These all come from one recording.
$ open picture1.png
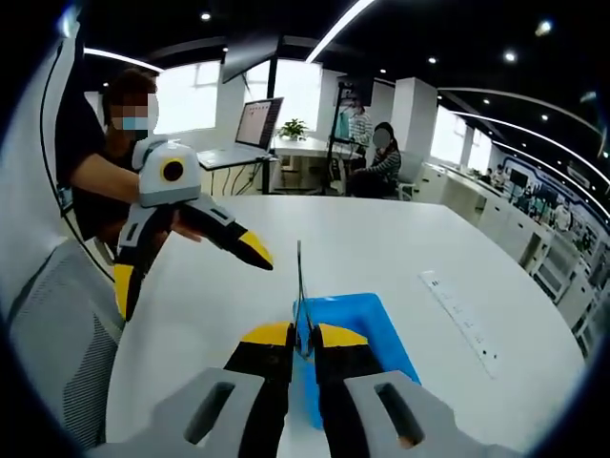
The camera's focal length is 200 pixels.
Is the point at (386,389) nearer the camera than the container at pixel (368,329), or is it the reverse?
The point at (386,389).

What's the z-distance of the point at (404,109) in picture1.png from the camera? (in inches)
126.2 inches.

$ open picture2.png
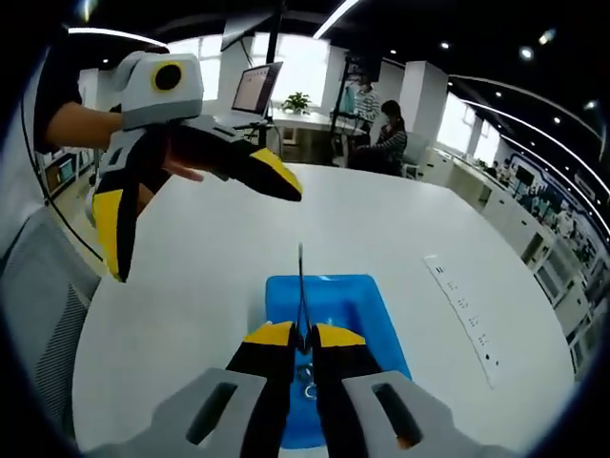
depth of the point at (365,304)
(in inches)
8.6 inches.

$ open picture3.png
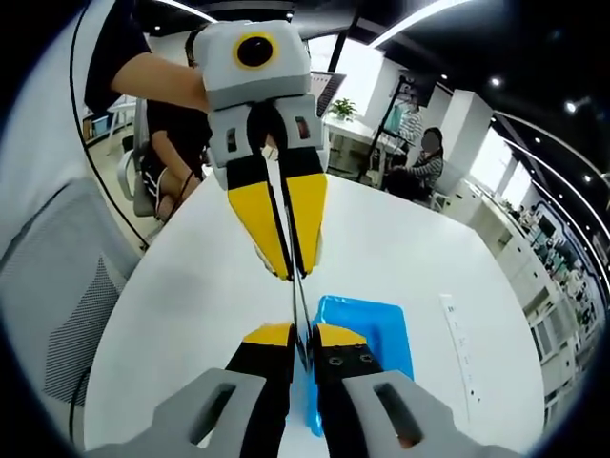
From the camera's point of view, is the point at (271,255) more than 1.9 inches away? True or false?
True.

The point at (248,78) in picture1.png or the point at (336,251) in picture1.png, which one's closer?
The point at (336,251) in picture1.png.

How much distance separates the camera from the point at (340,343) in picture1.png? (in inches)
3.3 inches.

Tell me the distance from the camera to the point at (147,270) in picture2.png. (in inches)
8.8 inches.

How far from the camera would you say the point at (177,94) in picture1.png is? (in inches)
113.9 inches.

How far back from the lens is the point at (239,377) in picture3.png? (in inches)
2.0 inches.

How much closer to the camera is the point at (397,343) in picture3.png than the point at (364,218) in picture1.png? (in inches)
15.4 inches.

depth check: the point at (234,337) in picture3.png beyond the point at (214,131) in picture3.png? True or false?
True.

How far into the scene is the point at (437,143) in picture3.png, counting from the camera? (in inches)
59.1 inches.

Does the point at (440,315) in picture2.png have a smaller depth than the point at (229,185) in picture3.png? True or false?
False.

